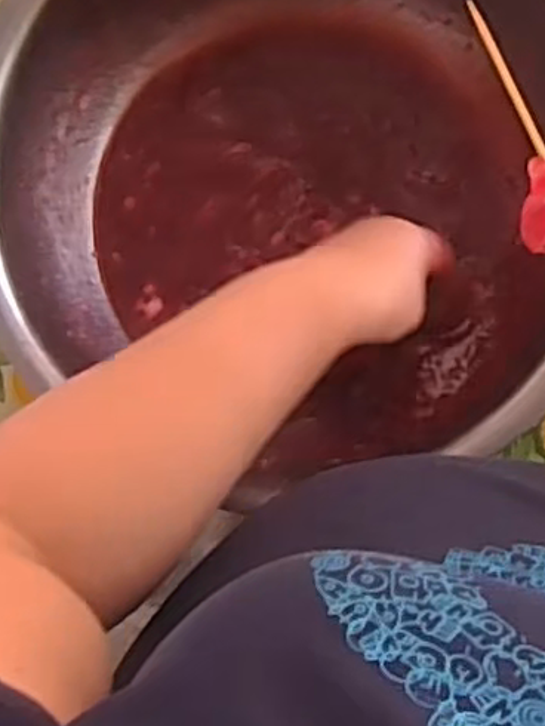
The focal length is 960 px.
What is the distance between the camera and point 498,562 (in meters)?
0.339

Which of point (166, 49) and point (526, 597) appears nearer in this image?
point (526, 597)

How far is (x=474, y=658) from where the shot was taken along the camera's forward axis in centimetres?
23.8

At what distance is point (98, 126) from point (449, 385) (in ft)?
0.933

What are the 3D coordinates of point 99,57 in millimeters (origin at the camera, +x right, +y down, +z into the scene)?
(-108, -192, 621)

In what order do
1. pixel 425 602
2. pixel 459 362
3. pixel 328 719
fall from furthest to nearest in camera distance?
pixel 459 362 > pixel 425 602 > pixel 328 719

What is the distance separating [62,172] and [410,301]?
0.805 ft

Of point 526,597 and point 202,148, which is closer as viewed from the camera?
point 526,597

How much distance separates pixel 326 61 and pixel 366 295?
8.48 inches

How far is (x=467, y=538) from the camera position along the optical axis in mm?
354

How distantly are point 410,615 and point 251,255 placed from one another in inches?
16.17

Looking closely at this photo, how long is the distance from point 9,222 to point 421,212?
0.855 feet

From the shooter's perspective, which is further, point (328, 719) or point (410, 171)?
point (410, 171)

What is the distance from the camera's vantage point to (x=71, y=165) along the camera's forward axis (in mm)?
634

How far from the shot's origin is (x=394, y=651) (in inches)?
9.32

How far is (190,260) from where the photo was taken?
64.0cm

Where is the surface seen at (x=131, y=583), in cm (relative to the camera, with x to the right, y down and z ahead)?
(-6.1, 9.6, 41.6)

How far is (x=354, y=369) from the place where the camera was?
614 mm

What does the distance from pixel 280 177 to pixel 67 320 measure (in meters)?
0.170

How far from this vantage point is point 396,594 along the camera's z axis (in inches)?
9.96

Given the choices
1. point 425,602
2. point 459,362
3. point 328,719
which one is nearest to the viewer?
point 328,719

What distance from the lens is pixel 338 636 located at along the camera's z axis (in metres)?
0.239

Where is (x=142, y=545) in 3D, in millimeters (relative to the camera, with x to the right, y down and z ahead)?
(-56, 80, 418)
